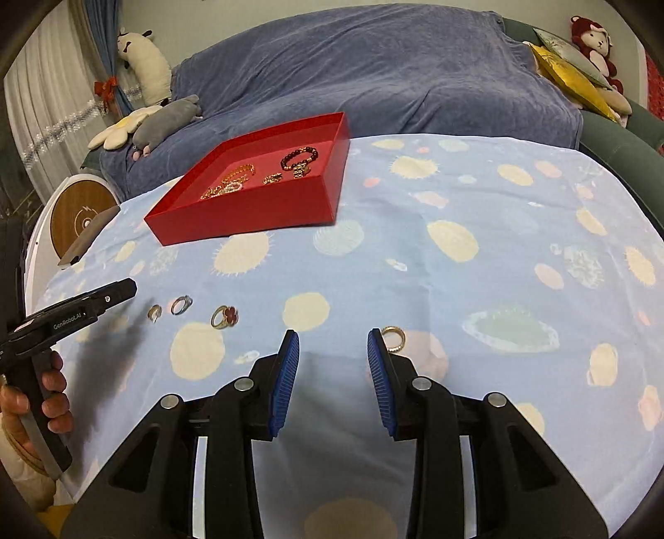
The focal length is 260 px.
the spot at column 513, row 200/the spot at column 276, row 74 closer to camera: the spot at column 513, row 200
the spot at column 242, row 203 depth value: 0.230 metres
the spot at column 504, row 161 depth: 0.274 metres
